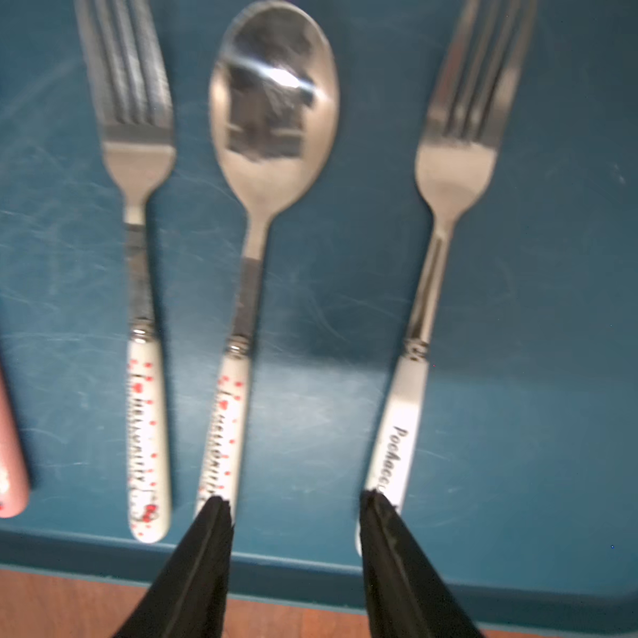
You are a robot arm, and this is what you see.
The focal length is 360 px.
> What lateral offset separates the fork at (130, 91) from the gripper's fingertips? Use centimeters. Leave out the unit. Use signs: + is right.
-5.6
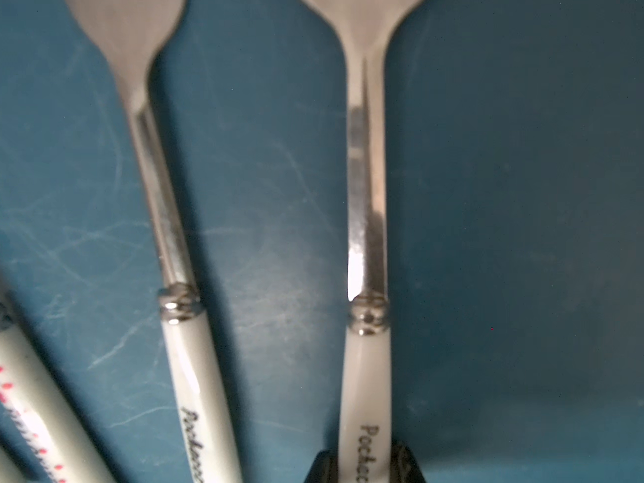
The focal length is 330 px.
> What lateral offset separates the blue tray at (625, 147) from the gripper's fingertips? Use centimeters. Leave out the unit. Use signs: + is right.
+4.3
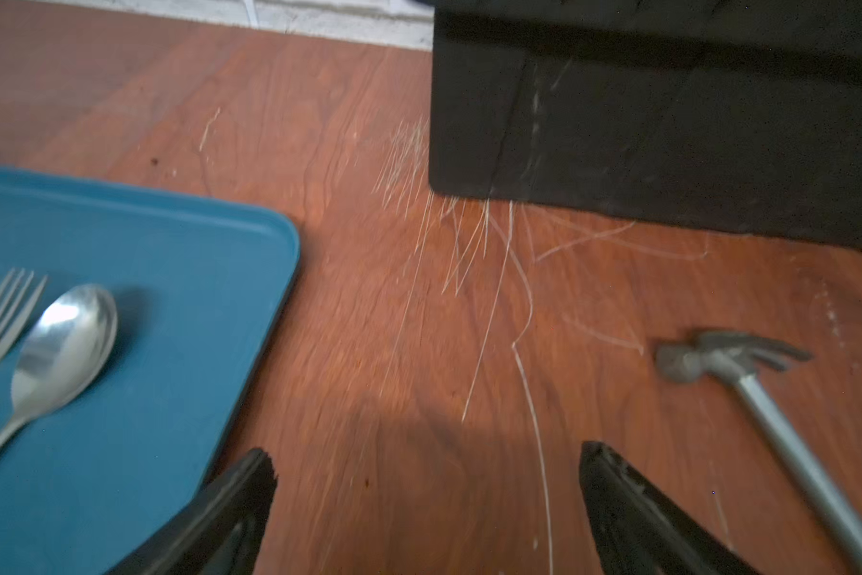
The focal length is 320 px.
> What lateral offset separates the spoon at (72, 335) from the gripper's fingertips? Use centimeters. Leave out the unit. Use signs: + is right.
-15.5
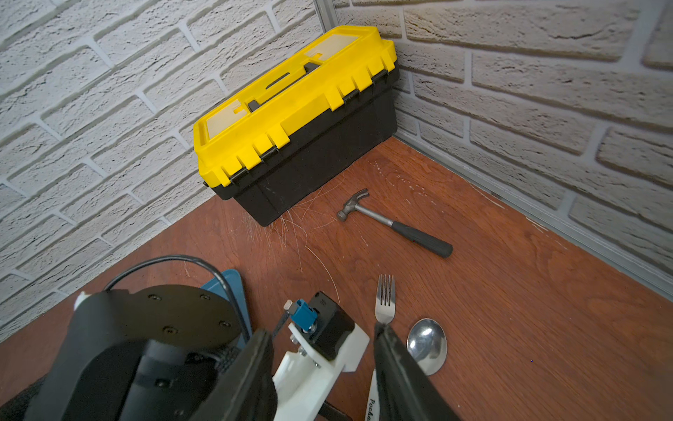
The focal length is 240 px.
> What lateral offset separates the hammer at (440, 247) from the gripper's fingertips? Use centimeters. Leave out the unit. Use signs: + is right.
+14.0
